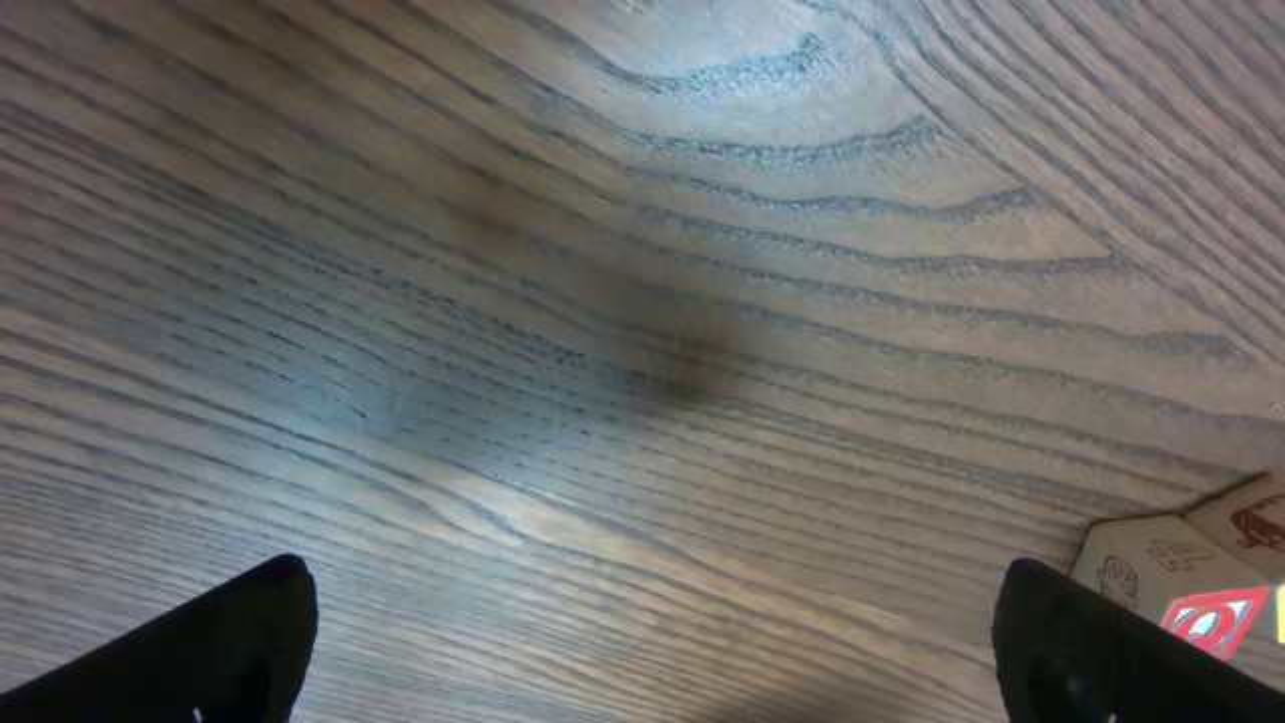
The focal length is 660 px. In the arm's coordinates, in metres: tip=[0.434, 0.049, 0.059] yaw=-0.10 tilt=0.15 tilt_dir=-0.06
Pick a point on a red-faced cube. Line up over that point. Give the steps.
Red-faced cube: at (1149, 563)
Spot straight below the gripper: (600, 384)
Offset right in the picture ≈ 0.155 m
Offset up in the picture ≈ -0.060 m
Picture right, in the arm's axes = (cos(yaw), sin(yaw)) = (cos(-0.10), sin(-0.10)) = (0.995, -0.100)
Picture up, in the arm's axes = (-sin(yaw), cos(yaw)) = (0.100, 0.995)
Move = offset right × picture right + offset up × picture up = 0.155 × (0.995, -0.100) + (-0.060) × (0.100, 0.995) = (0.148, -0.075) m
Target = tip + move = (0.434, 0.049) + (0.148, -0.075) = (0.582, -0.026) m
Distance to move = √(0.148² + (-0.075)²) = 0.166 m
Lined up to begin with (within 0.02 m)? 0.166 ≥ 0.02, so no
